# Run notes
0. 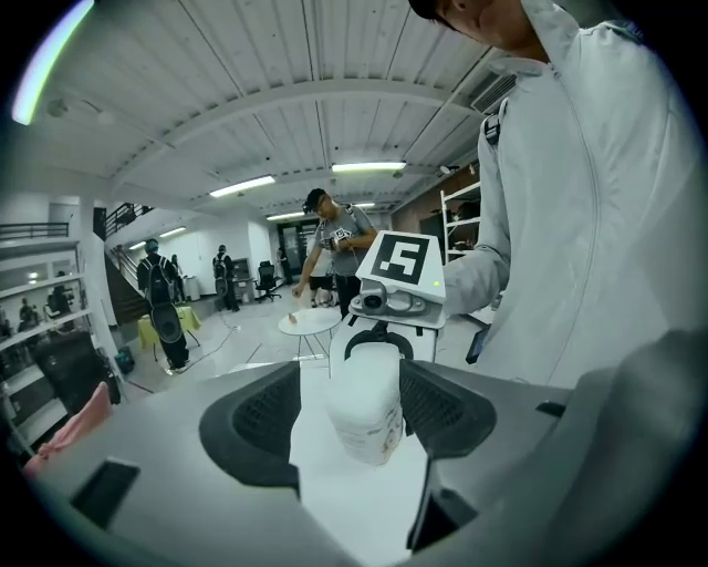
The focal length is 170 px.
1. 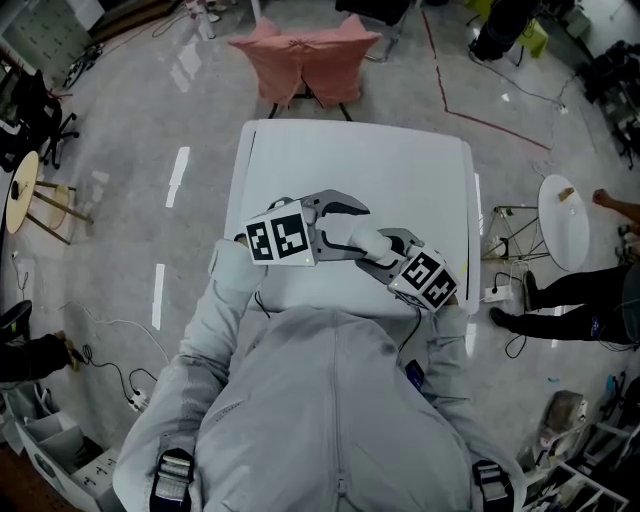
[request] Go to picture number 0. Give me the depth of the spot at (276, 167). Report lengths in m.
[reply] 2.82 m
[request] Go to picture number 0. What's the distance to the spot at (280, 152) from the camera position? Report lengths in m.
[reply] 2.34 m
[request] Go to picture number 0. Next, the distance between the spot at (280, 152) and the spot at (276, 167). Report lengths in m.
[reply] 0.57 m
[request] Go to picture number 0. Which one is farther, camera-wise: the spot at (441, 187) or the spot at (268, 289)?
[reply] the spot at (268, 289)
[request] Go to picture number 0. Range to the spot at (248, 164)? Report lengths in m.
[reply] 2.44 m
